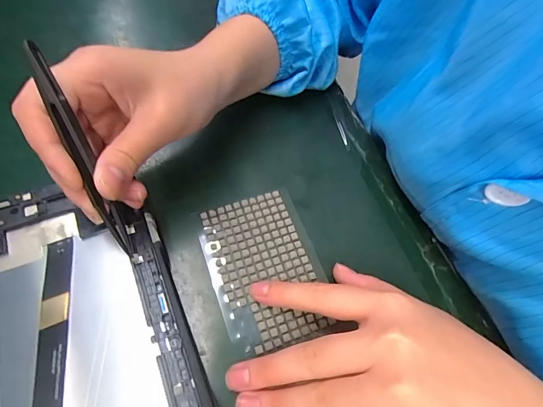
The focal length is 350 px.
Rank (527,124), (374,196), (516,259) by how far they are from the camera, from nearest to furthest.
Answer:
(527,124) < (516,259) < (374,196)

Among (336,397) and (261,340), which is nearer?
(336,397)

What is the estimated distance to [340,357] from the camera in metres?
0.172

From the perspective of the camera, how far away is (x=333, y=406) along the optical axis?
0.546 feet

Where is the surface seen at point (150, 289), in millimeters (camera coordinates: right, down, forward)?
(-67, 47, 193)

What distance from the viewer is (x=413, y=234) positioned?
25.0 centimetres

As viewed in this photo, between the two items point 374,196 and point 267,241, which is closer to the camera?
point 267,241

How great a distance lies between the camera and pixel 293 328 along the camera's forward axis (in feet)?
0.689

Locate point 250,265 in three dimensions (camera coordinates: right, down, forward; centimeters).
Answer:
(-1.4, 4.1, 22.8)

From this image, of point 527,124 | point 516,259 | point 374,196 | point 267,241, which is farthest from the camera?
point 374,196

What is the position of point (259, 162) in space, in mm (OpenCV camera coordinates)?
(-9, -31, 271)

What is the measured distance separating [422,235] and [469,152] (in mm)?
86

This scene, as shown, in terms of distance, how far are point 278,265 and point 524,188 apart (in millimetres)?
139

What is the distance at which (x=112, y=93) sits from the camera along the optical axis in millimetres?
181

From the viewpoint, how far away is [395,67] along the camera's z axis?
25.0cm

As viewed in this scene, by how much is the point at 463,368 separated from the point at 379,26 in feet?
0.697

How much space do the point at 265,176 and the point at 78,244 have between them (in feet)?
0.433

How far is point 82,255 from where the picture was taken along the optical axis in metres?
0.200

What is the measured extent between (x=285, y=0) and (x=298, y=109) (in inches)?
3.25

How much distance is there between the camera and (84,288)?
191 millimetres

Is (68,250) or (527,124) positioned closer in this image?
(527,124)

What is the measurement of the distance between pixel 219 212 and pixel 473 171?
157 mm

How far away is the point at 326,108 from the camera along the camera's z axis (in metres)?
0.303
